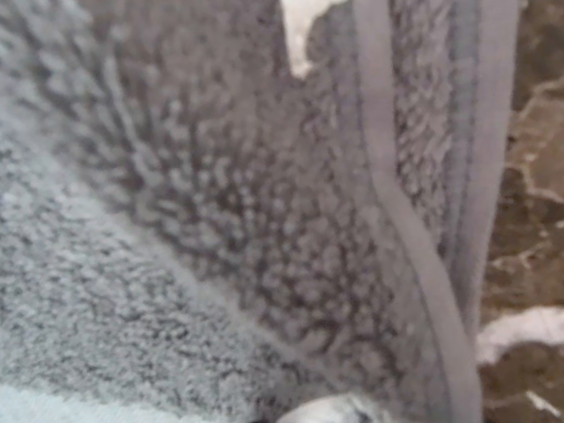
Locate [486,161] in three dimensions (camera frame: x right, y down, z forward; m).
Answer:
(0.033, -0.008, 0.068)

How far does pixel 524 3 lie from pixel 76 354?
110 mm

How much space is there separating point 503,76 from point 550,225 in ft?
0.08

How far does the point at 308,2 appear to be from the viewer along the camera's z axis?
64mm

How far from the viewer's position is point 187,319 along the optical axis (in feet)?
0.31

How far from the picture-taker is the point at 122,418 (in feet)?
0.39

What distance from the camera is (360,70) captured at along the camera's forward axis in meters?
0.07

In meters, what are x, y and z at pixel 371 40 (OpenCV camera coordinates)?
(0.013, -0.023, 0.063)

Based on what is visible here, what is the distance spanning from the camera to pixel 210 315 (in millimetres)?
92

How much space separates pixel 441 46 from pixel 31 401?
0.12 metres

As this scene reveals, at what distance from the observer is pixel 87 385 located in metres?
0.12

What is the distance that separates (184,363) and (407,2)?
80 millimetres

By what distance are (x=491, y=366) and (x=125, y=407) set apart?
0.276 ft

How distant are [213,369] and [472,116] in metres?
0.07

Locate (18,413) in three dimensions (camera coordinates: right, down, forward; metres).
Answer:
(-0.065, 0.048, 0.133)

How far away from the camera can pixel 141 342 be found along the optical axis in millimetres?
103

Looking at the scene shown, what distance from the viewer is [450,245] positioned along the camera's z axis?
74 mm

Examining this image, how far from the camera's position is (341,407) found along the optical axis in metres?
0.09
